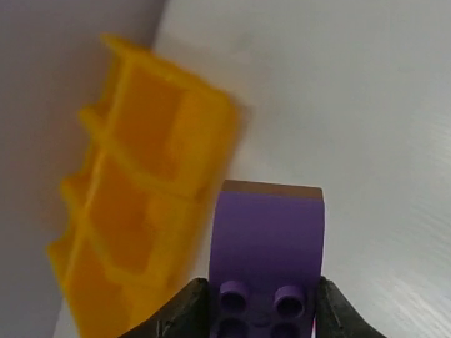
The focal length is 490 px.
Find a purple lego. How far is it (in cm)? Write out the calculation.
Position in the image: (265, 261)
Edges: (208, 273), (318, 282)
Span in pixels = √((318 - 208)² + (282 - 273)²) = 110 px
Actual span ≈ 3.1 cm
Depth = focal length × actual span / span in pixels = 490 × 3.1 / 110 = 13.8 cm
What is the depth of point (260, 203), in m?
0.144
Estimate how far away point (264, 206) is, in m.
0.143
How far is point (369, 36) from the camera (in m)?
0.409
